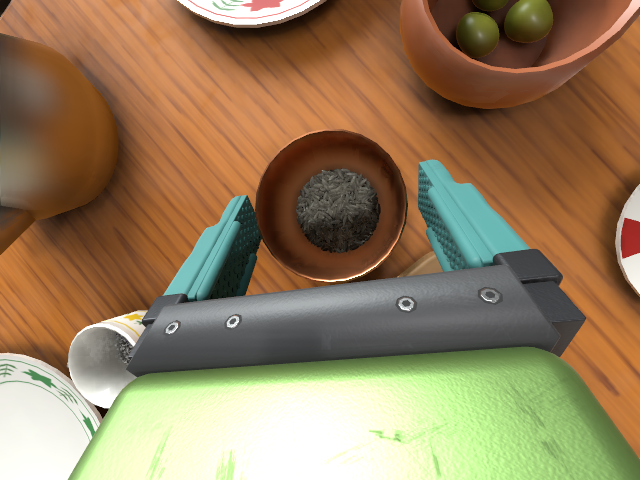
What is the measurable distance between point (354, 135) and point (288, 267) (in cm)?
6.8

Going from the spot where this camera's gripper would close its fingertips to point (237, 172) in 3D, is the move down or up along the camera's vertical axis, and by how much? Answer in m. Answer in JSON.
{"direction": "up", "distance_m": 0.029}

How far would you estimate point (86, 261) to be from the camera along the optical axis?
227mm

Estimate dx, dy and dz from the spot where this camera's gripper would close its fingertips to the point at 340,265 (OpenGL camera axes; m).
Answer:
(0.004, -0.037, 0.007)

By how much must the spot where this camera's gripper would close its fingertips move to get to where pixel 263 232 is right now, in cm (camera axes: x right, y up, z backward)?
(-3.5, -1.9, 2.4)

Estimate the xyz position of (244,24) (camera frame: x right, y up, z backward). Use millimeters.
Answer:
(-50, 143, -173)

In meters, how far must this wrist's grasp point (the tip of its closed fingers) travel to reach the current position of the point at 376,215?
0.03

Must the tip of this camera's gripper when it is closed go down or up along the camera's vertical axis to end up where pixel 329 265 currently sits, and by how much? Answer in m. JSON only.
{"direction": "down", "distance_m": 0.037}

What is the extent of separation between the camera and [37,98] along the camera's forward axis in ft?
0.53

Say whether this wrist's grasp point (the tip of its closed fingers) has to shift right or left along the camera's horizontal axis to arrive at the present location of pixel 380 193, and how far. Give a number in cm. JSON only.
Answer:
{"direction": "right", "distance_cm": 2.9}

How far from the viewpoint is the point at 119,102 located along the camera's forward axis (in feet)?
0.69

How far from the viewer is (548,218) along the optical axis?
0.17 m

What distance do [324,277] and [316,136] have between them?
6.7 cm

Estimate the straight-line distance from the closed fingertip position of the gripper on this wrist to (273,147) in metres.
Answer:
0.08

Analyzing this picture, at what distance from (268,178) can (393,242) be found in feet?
0.22

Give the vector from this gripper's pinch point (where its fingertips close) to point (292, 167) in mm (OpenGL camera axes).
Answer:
(-23, 17, 10)

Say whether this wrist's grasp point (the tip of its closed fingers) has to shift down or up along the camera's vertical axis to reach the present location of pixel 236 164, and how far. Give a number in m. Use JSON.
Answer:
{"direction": "up", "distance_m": 0.035}

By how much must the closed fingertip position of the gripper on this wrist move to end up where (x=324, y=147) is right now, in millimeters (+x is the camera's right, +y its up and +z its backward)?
(-5, 25, 16)

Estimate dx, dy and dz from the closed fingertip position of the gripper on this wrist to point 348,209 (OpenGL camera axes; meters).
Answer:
(0.011, -0.003, -0.018)

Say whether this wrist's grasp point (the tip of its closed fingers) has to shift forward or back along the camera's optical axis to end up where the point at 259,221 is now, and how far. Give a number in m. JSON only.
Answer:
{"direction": "back", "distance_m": 0.024}
